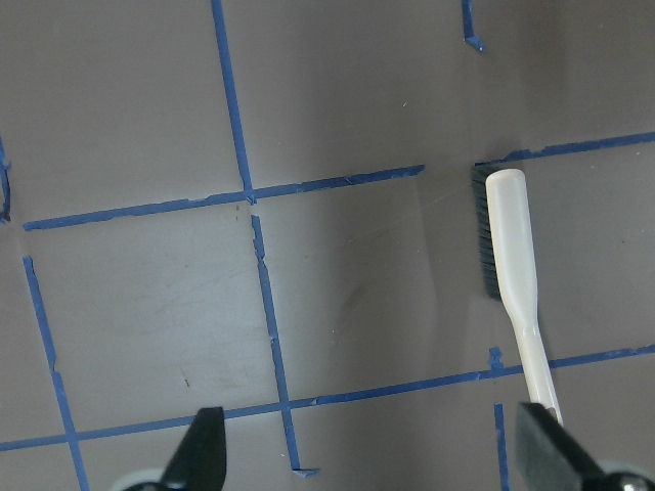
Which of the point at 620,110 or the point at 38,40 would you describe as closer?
the point at 38,40

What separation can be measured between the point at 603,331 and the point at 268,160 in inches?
16.40

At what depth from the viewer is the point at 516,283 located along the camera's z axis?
1.513 feet

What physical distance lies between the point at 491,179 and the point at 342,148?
151 mm

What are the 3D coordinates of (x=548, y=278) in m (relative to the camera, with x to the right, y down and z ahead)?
(0.239, 0.034, 0.520)

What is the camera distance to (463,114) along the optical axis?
48.6cm

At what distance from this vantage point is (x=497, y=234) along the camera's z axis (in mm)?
463

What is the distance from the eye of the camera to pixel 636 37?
48.0cm

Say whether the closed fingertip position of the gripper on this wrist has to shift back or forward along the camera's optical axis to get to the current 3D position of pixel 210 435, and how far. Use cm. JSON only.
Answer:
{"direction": "back", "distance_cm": 3.2}

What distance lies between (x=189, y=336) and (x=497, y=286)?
0.339 metres

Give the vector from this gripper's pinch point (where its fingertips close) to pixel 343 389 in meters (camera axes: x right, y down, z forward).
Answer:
(0.002, 0.102, 0.372)

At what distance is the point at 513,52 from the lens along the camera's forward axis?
0.478 meters

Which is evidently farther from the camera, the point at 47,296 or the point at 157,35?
the point at 47,296

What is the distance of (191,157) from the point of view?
1.582 ft

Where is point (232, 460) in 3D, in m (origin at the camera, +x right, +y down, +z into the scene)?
(-0.111, 0.244, 0.542)

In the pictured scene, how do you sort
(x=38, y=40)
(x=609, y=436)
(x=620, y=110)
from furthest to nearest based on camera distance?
(x=609, y=436)
(x=620, y=110)
(x=38, y=40)

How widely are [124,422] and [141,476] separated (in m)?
0.068

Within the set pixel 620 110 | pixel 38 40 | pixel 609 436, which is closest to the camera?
pixel 38 40

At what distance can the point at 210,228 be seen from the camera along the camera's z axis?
49.5cm

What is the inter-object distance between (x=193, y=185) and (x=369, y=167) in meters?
0.182

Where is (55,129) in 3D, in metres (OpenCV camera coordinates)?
(-0.273, -0.118, 0.472)

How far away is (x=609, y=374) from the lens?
0.543m

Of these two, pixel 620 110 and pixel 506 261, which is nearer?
pixel 506 261

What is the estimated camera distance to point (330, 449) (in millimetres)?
544

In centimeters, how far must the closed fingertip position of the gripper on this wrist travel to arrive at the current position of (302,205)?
35.3

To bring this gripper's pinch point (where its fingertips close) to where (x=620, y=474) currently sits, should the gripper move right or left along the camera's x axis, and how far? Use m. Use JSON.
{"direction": "right", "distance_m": 0.052}

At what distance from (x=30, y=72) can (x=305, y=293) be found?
13.76 inches
